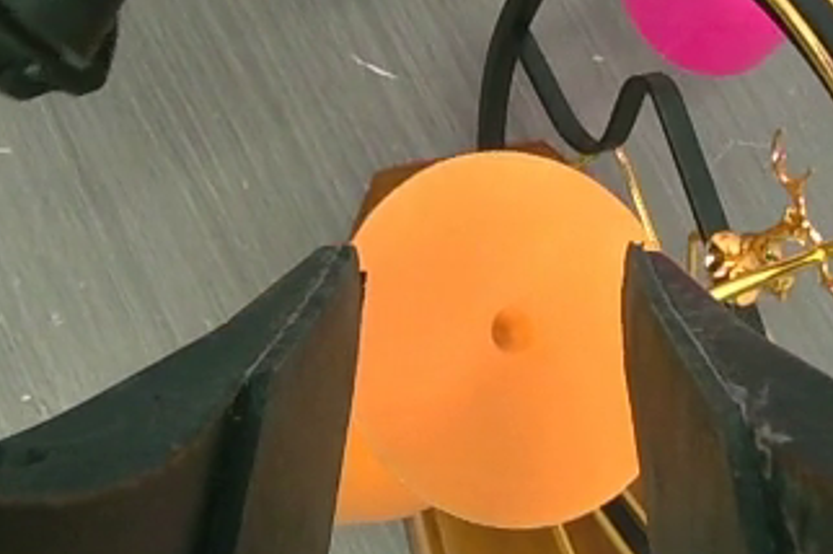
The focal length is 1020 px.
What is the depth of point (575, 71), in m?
0.544
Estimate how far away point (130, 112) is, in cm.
46.5
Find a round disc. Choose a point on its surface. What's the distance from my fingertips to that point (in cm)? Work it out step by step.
Where the fingertips would meet: at (488, 271), depth ≈ 14.9 cm
Round disc: at (492, 407), depth ≈ 20.6 cm
Forward = object depth - fingertip depth = 20.6 - 14.9 = 5.7 cm
Right of the fingertips ≈ 0.0 cm
Down from the fingertips ≈ 3.5 cm
Total distance = √(forward² + right² + down²) = √(5.7² + 0.0² + 3.5²) = 6.7 cm
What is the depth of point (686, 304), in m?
0.118
